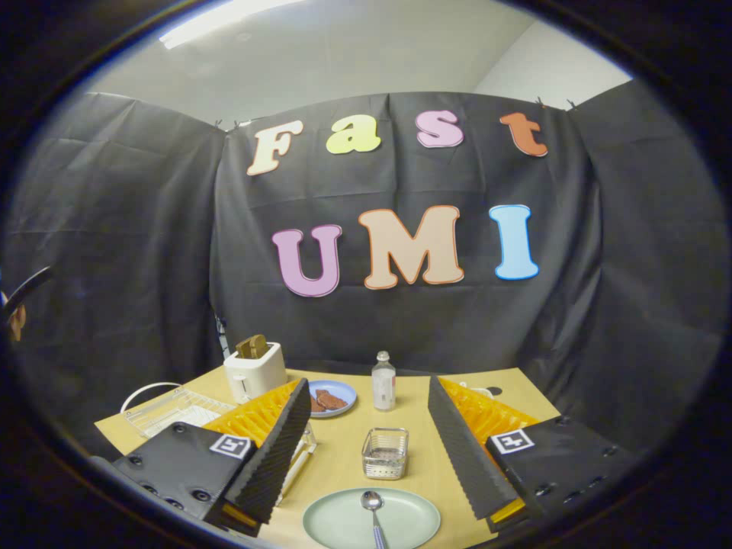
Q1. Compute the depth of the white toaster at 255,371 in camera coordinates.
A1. About 535mm.

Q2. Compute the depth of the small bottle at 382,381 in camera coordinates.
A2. About 531mm.

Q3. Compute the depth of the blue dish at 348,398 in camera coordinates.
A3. About 598mm.

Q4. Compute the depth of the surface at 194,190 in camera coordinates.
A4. About 922mm.

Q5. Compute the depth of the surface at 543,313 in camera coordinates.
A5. About 674mm.

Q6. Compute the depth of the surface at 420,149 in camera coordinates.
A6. About 821mm.

